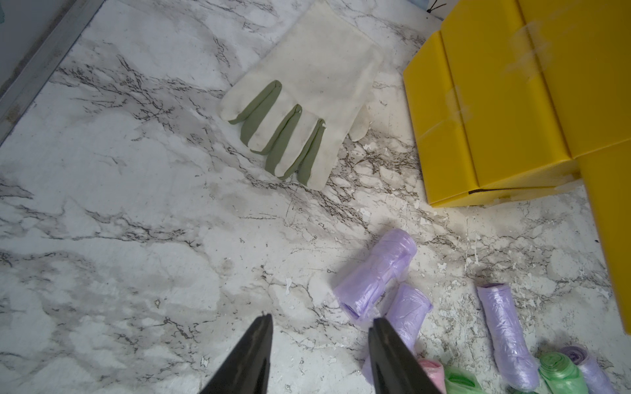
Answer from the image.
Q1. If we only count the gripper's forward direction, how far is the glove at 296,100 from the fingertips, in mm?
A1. 235 millimetres

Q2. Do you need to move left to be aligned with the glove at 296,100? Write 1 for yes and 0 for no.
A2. 1

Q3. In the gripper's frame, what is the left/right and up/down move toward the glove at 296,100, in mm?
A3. left 27 millimetres, then up 68 millimetres

